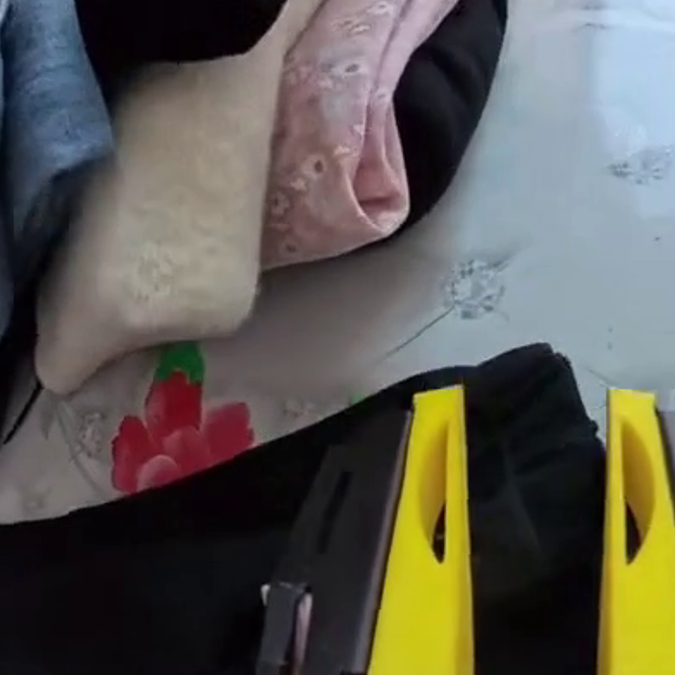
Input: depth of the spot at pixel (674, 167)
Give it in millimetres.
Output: Around 209 millimetres.
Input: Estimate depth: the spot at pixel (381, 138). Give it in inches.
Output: About 7.2 inches from the camera.
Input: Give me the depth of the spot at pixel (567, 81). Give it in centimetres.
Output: It's about 25.6 centimetres away.
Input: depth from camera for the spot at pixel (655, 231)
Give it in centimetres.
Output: 20.5 centimetres, roughly.
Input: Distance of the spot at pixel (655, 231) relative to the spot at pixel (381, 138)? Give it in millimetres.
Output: roughly 143 millimetres
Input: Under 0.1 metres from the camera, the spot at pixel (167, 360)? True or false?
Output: False
